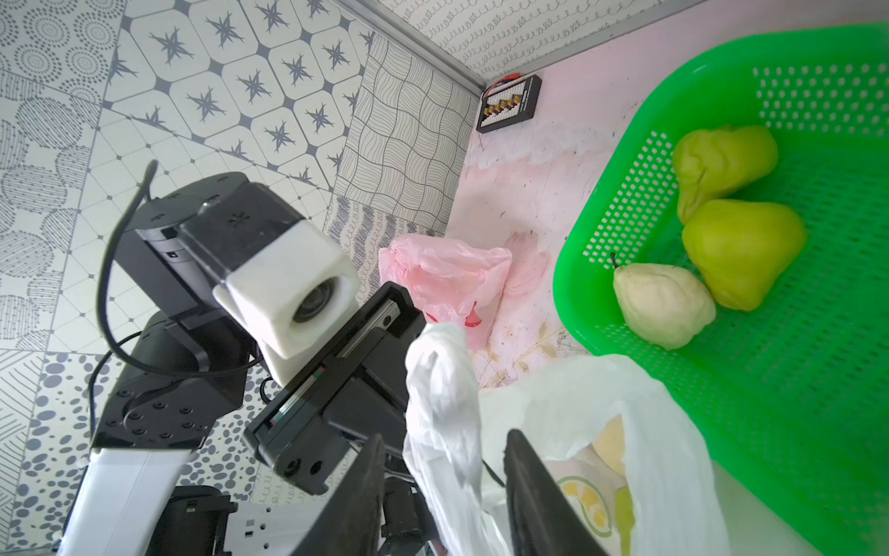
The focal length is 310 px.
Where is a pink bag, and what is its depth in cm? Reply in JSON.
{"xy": [452, 274], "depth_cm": 47.0}
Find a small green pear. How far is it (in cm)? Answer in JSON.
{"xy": [742, 238], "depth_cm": 24.1}
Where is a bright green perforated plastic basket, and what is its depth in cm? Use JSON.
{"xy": [779, 381], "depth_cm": 25.7}
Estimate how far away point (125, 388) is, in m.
0.190
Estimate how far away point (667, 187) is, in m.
0.330
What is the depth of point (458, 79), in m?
0.717
